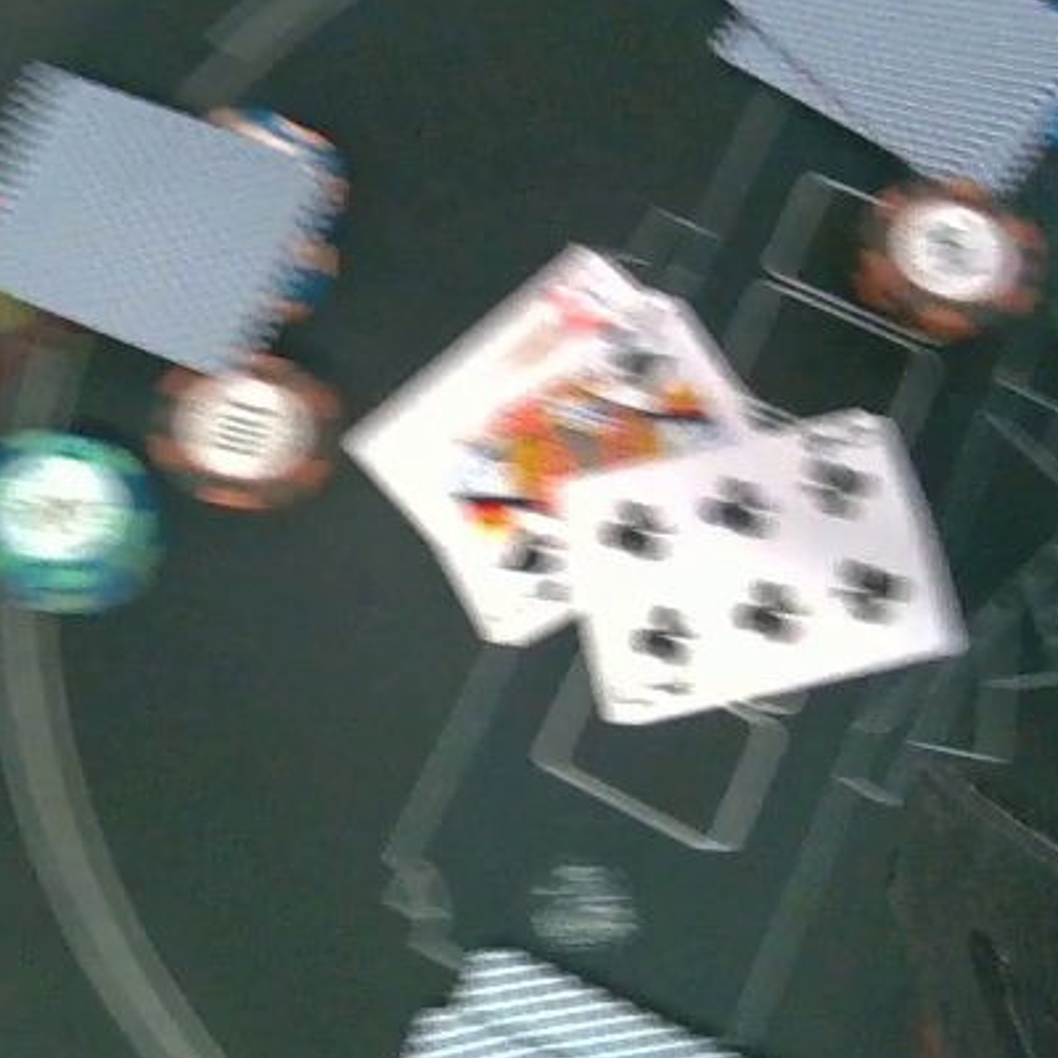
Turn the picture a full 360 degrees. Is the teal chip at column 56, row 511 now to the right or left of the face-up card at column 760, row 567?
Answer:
Left
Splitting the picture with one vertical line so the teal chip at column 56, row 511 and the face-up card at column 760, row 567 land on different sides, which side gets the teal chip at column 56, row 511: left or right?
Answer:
Left
